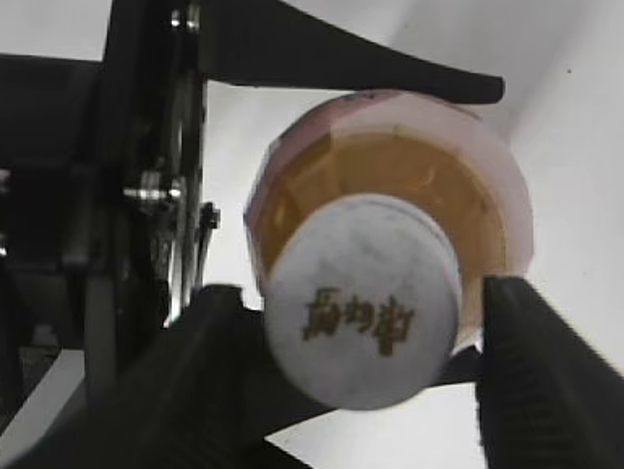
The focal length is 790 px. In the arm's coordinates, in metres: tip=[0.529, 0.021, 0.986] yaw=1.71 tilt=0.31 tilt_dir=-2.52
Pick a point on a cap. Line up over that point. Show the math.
Cap: pixel (363, 322)
Where the gripper would land: (362, 340)
Gap right in the picture: about 0.002 m
Gap up in the picture: about 0.008 m
Picture right, in the arm's axes = (cos(yaw), sin(yaw)) = (cos(1.71), sin(1.71)) = (-0.139, 0.990)
Picture up, in the arm's axes = (-sin(yaw), cos(yaw)) = (-0.990, -0.139)
Move = gap right * picture right + gap up * picture up = 0.002 * (-0.139, 0.990) + 0.008 * (-0.990, -0.139) = (-0.008, 0.001) m
New position = tip + move = (0.529, 0.021) + (-0.008, 0.001) = (0.521, 0.022) m
Distance to move = sqrt((-0.008)^2 + 0.001^2) = 0.008 m
Already lined up (within 0.02 m)? 0.008 < 0.02, so yes
